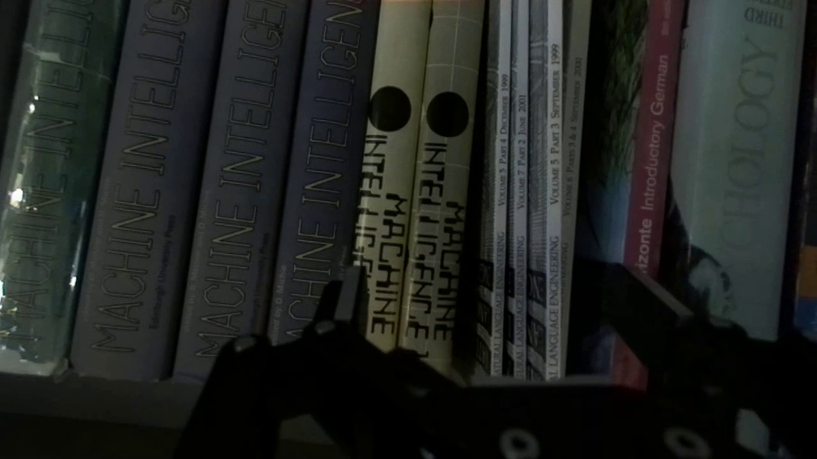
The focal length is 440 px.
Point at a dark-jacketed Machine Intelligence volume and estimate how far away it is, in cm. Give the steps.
Location: (329, 160)
Endpoints: (290, 167), (360, 176)
Size in the image = sqrt((360 - 290)**2 + (176 - 167)**2) = 71 px
Real size ~ 3.6 cm
Distance = focal length * real size / size in the image = 440 * 3.6 / 71 = 22.3 cm
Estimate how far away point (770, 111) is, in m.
0.179
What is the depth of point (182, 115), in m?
0.209
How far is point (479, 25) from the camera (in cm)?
23.0
